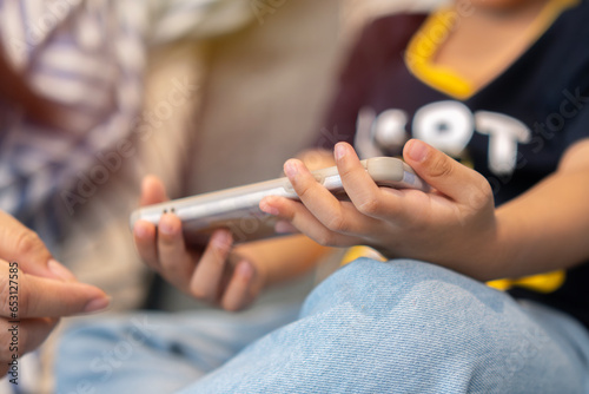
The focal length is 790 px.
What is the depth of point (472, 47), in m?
0.552
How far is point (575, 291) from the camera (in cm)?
48.5
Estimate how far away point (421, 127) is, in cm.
51.2
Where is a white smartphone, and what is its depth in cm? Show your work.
Location: (251, 195)
Opposite edges: (131, 225), (411, 171)
Apparent span = sqrt((411 - 131)^2 + (225 - 171)^2) = 285 px
Physical span ≈ 14.5 cm
Distance = focal length * physical span / apparent span = 790 * 14.5 / 285 = 40.2 cm
